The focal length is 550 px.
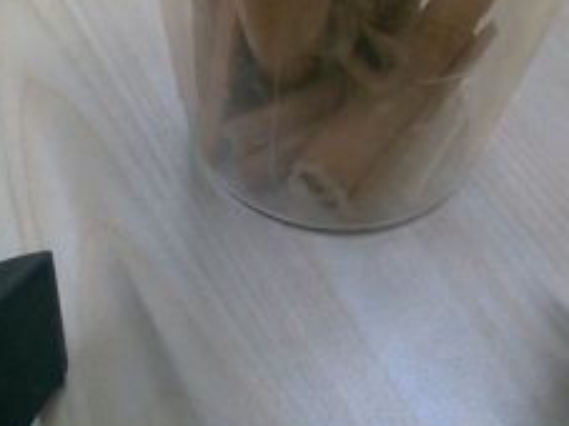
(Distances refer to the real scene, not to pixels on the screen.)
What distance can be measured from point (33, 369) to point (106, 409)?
0.022 m

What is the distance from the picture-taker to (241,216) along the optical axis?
4.35 inches

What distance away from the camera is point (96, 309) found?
100 mm

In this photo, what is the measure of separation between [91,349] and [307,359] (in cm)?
3.9

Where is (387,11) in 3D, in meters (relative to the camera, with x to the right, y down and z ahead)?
(0.013, -0.026, 0.071)

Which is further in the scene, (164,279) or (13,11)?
(13,11)

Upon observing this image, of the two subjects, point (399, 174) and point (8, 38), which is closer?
point (399, 174)

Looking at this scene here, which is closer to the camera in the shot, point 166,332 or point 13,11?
point 166,332

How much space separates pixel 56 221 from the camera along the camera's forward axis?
0.359 feet

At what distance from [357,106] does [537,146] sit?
0.188 ft

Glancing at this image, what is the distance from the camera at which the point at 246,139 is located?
0.313 ft

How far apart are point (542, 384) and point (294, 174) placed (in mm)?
57

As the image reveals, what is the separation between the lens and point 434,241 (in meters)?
0.108

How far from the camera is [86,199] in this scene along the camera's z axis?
0.112 meters

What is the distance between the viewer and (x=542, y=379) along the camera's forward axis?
0.095 metres

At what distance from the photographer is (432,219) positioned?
0.111 metres

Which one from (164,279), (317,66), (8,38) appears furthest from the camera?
(8,38)

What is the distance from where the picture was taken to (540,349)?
9.7cm

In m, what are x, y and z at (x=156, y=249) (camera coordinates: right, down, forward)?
(-0.025, 0.007, 0.107)

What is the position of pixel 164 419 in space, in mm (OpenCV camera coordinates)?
(-20, 35, 91)

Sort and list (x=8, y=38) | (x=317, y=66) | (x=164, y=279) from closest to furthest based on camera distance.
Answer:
(x=317, y=66)
(x=164, y=279)
(x=8, y=38)

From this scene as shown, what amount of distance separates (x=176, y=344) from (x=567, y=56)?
0.113m

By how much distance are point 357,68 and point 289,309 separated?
1.79 inches
